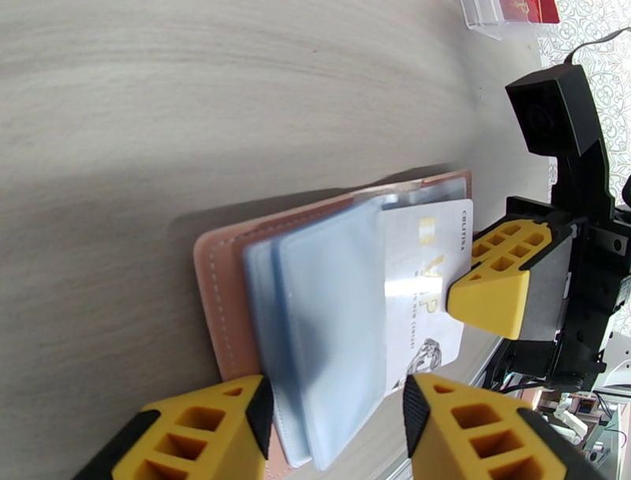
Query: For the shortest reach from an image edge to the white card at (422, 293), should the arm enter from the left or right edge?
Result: right
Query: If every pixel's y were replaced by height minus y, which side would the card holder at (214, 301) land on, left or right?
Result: left
